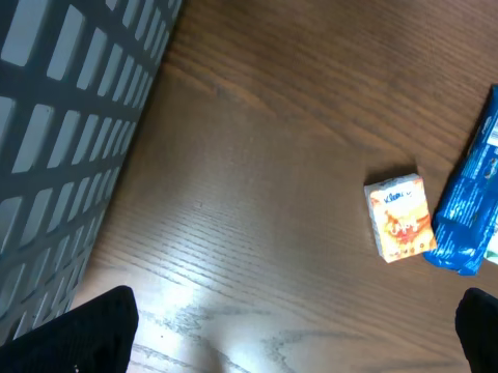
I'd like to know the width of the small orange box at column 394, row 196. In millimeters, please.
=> 55 mm
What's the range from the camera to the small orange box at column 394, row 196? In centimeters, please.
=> 31.1 cm
